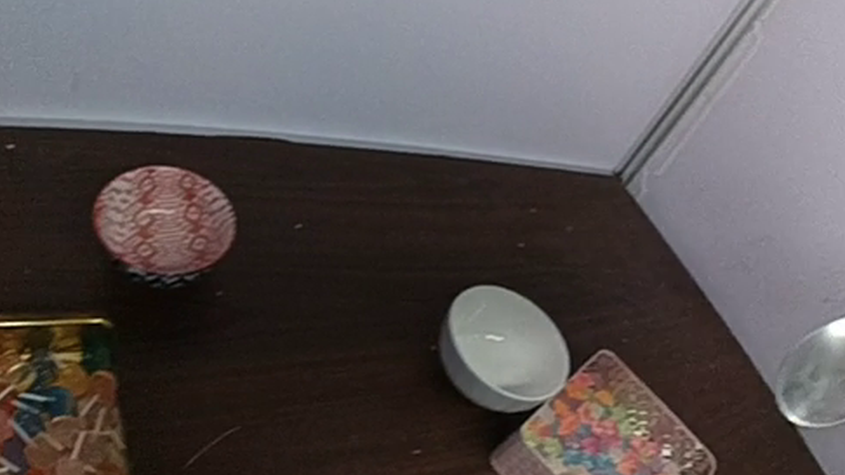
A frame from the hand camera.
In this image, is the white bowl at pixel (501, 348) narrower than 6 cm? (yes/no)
No.
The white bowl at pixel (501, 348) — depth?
54.3 cm.
